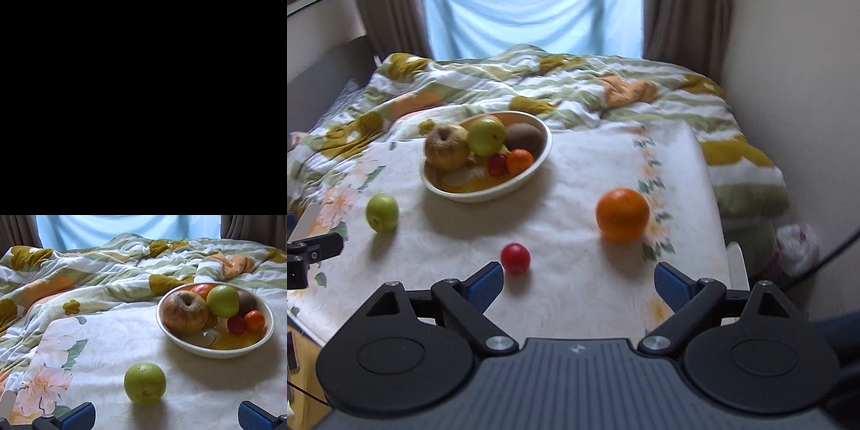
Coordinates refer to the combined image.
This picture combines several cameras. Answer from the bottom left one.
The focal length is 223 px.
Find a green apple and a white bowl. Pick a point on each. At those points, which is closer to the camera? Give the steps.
Green apple: pixel (144, 383), depth ≈ 24.9 cm
White bowl: pixel (267, 335), depth ≈ 29.6 cm
Compare the depths: 24.9 < 29.6
Answer: green apple
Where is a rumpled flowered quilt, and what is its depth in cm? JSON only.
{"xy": [61, 275], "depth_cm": 80.9}
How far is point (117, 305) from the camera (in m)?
0.752
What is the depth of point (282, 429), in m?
0.081
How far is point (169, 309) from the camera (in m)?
0.312
